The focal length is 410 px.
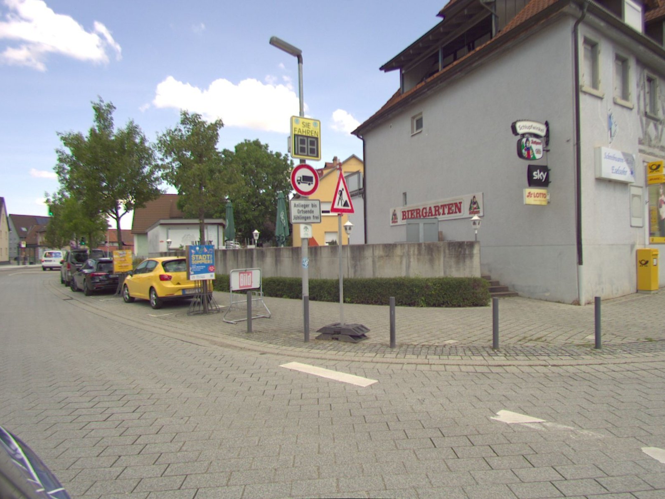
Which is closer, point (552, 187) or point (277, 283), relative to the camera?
point (552, 187)

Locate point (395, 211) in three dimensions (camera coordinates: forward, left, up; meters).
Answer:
(18.15, -2.81, 1.63)

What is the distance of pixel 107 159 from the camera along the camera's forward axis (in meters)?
14.1

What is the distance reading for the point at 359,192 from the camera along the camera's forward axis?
70.5 ft

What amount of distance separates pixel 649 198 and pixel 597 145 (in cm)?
342

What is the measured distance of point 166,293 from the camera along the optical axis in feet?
38.0

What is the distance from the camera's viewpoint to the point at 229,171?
406 inches

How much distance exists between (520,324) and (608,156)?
19.7 ft

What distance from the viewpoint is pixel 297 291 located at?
1317 centimetres

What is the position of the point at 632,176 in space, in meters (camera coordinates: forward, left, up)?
(11.49, -8.60, 2.02)

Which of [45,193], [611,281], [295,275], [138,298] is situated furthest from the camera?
[45,193]

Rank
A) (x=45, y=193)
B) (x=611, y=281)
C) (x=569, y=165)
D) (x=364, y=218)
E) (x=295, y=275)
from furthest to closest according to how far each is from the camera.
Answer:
(x=45, y=193)
(x=364, y=218)
(x=295, y=275)
(x=611, y=281)
(x=569, y=165)

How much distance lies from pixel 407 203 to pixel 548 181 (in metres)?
6.93

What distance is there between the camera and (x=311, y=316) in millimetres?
9728

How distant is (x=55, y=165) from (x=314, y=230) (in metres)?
24.7

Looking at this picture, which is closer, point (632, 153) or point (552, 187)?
point (552, 187)

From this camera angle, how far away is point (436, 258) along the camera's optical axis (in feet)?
37.2

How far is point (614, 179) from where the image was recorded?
36.9 ft

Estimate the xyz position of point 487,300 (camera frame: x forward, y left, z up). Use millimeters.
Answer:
(10353, -3941, -1268)

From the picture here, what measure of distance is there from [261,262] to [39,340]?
28.0 feet

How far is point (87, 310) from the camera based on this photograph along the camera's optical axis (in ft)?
42.1

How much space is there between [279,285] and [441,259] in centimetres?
548
